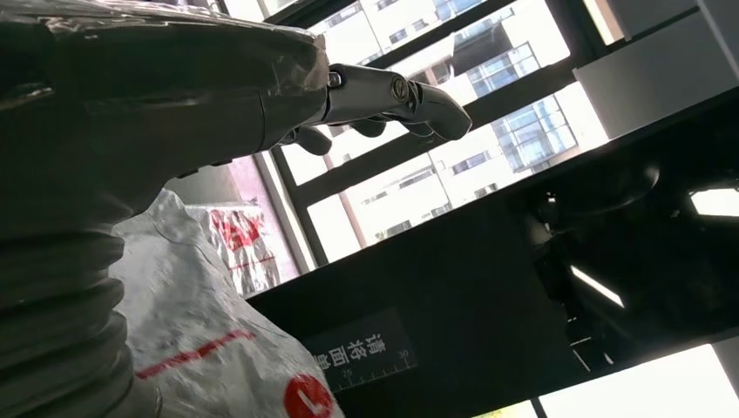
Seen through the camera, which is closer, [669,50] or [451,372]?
[451,372]

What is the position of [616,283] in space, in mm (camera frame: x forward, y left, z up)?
(262, -172, -51)

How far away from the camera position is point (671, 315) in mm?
254

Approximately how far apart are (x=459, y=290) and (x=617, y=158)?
0.145m

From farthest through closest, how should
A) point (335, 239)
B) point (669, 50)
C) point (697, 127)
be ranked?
point (335, 239) > point (669, 50) > point (697, 127)

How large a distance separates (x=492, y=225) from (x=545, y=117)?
2625 millimetres

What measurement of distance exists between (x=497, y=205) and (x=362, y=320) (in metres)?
0.138

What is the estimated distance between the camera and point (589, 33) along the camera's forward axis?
2.387 metres

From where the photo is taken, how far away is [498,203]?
281 mm

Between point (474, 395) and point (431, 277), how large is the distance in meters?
0.094

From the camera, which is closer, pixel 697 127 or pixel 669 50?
pixel 697 127

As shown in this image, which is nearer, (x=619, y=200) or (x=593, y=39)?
(x=619, y=200)

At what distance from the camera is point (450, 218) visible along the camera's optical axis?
289 mm

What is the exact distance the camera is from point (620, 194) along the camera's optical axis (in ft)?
0.858

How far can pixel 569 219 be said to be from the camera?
0.884 ft

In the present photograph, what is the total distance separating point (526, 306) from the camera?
0.275m

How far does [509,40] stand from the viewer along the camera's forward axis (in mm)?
2626

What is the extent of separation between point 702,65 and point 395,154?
183.5 centimetres

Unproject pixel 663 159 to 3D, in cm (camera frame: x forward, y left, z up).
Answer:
(25.5, -20.1, 3.4)

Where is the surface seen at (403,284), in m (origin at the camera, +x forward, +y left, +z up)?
(0.296, -0.027, -0.058)

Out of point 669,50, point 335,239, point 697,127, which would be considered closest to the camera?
point 697,127

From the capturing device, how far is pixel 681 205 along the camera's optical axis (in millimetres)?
253

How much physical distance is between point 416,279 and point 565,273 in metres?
0.107
